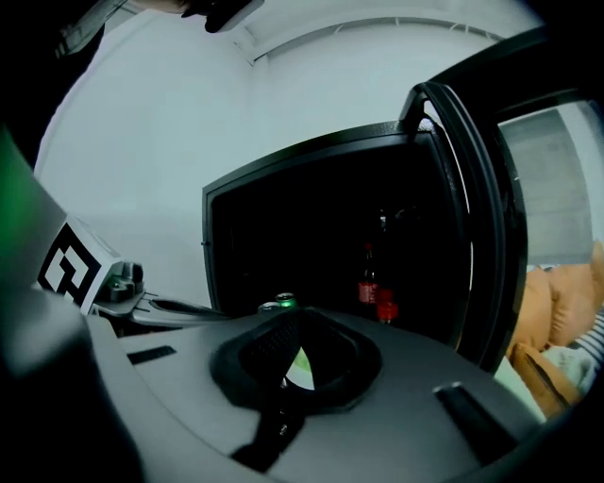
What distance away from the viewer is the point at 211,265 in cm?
22.1

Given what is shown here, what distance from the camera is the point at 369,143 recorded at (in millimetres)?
121

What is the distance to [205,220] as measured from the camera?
22.7 centimetres

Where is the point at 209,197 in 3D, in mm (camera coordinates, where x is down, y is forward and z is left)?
(-74, 222, 164)

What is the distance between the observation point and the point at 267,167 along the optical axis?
0.171 metres

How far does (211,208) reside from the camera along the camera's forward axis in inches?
8.64

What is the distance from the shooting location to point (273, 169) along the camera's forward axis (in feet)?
0.549

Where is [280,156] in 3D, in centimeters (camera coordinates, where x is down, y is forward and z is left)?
(-10.4, 16.3, 2.7)

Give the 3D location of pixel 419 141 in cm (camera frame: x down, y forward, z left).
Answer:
(-9.5, 10.0, -11.5)

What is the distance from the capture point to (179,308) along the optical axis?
0.127 meters

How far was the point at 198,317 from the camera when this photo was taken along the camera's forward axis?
0.109 metres

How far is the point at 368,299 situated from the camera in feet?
0.836
